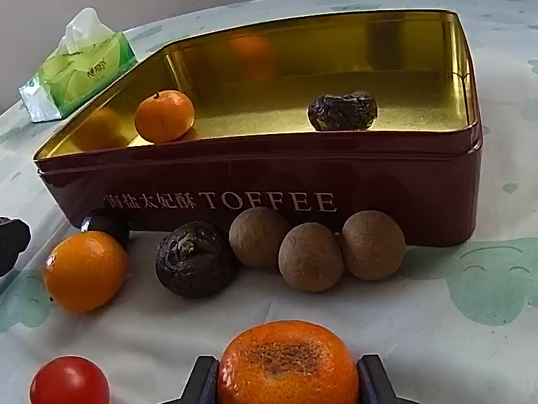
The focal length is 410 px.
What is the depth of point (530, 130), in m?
0.197
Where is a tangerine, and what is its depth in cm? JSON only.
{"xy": [162, 118], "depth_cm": 25.8}
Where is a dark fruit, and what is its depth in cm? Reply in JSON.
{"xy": [196, 263], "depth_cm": 15.9}
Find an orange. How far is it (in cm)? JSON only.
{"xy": [285, 378], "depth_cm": 10.3}
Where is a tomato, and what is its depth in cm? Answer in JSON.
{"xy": [69, 387], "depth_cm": 12.4}
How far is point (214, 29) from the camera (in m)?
0.508
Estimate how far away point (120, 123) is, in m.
0.276
